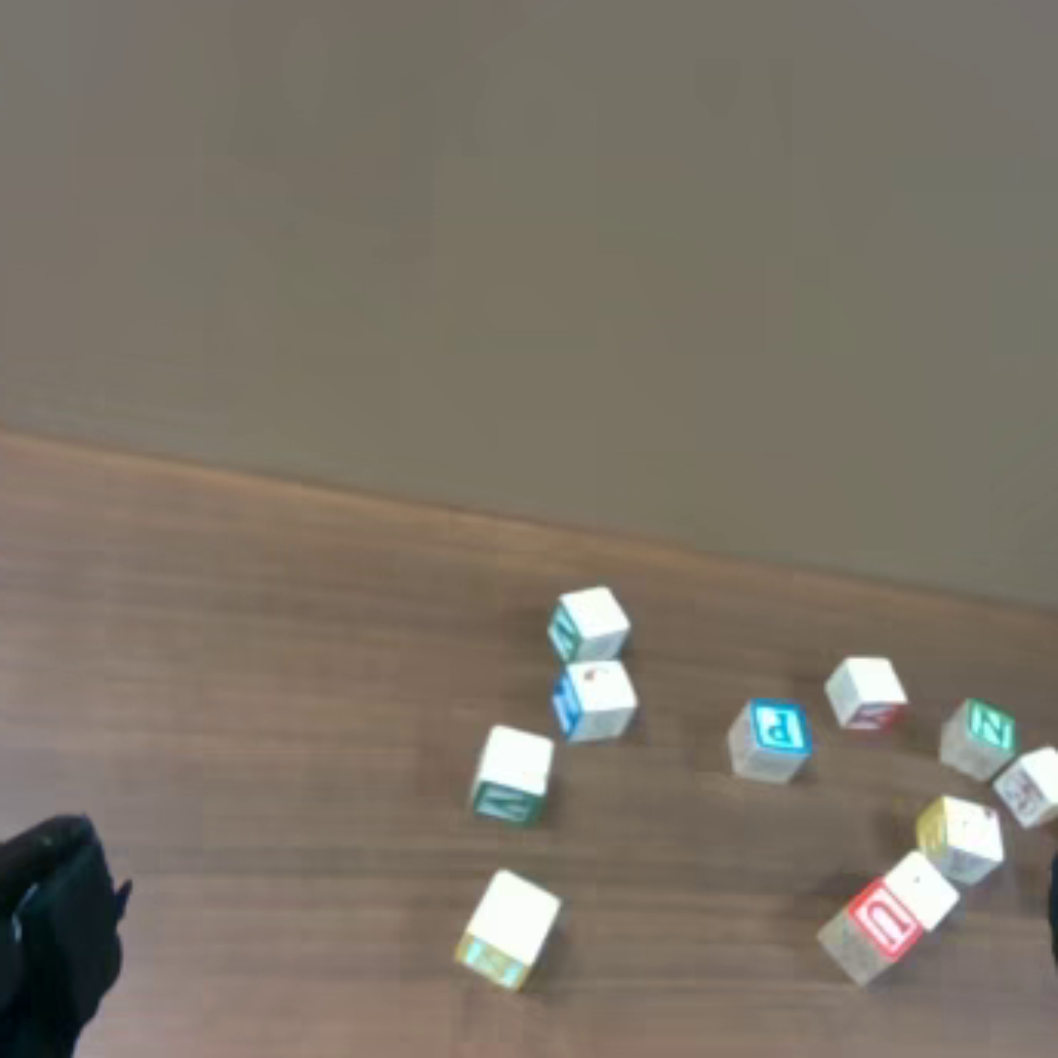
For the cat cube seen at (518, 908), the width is 3.0 cm.
